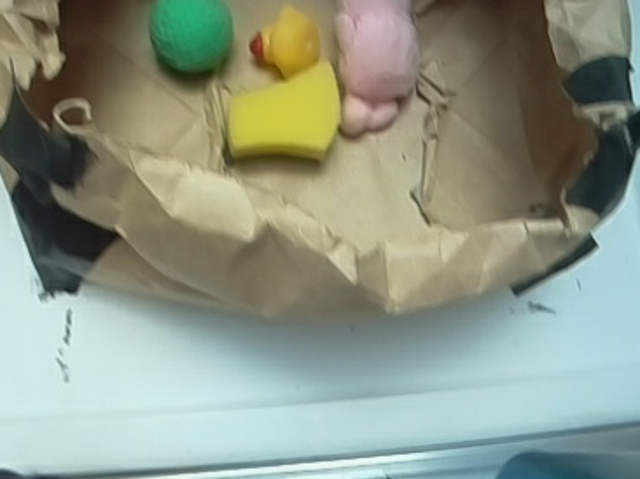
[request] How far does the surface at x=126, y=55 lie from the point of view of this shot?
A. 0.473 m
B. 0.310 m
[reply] B
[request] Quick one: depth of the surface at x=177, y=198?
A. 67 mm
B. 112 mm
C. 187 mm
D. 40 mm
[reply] C
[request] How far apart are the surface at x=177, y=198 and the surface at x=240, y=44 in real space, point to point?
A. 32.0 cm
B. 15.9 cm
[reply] B
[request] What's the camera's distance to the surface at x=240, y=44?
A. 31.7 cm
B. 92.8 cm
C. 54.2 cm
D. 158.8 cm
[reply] A
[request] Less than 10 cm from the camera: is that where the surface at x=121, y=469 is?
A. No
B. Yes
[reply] A
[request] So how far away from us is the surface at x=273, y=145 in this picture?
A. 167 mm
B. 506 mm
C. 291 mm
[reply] C
